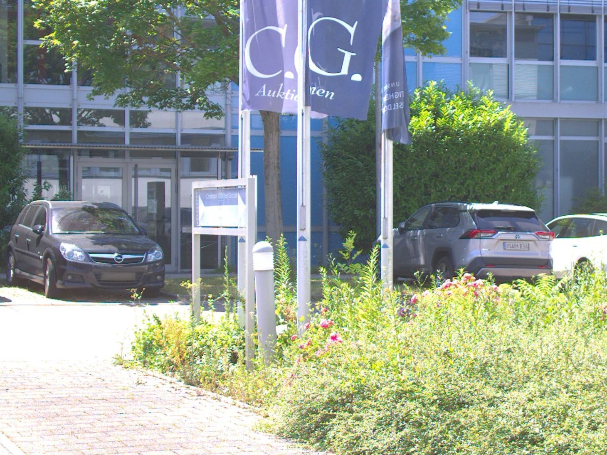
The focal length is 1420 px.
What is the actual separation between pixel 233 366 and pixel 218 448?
291cm

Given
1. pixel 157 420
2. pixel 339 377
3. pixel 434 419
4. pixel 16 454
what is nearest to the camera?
pixel 434 419

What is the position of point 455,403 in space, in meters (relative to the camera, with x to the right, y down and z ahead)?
(0.80, 0.92, 7.49)

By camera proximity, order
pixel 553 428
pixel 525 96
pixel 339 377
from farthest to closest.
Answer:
pixel 525 96
pixel 339 377
pixel 553 428

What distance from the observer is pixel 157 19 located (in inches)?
900

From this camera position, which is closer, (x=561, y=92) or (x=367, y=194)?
(x=367, y=194)

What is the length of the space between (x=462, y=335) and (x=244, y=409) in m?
1.79

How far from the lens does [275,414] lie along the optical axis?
395 inches

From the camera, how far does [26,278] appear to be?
24.3 meters

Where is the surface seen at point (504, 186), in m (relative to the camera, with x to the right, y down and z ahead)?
(4.27, -0.87, 30.25)

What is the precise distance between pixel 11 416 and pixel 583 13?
2760 centimetres

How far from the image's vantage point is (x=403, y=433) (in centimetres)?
778

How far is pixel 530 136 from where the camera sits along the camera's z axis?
99.7ft

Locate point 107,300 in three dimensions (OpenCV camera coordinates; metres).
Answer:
(-2.96, 1.09, 21.56)

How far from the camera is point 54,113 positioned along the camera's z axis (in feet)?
108

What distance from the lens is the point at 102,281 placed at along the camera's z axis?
2112cm

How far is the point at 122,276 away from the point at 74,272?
2.38 feet

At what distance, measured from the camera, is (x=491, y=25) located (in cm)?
3859

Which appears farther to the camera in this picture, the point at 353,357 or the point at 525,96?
the point at 525,96

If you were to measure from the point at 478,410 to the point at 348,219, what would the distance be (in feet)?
76.9

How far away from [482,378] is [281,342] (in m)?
3.69

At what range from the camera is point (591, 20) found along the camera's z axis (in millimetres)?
40827

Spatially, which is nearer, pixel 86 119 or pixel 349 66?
pixel 349 66
